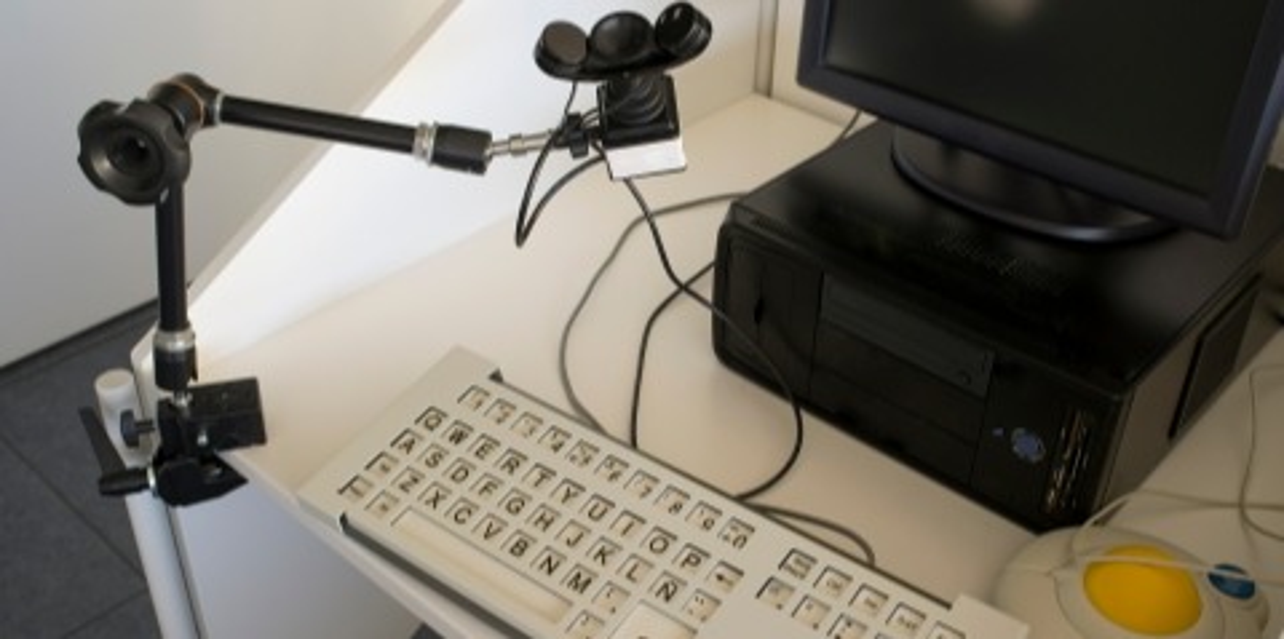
What's the biggest dimension of the keyboard key at x=485, y=568?

roughly 0.12 metres

Can you estimate how long the monitor stand at x=1015, y=193 is?

roughly 0.20 metres

